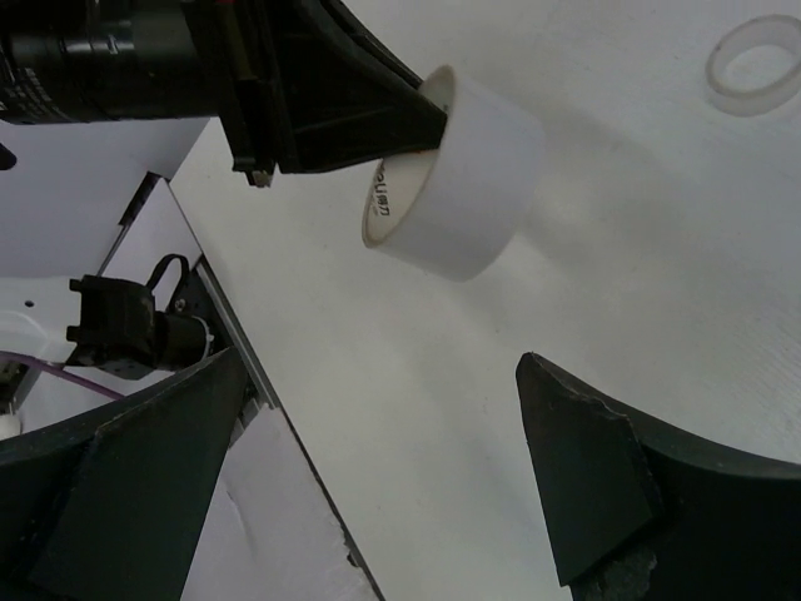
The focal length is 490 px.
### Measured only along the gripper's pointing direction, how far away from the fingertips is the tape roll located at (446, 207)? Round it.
~3 inches.

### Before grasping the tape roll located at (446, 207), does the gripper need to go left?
No.

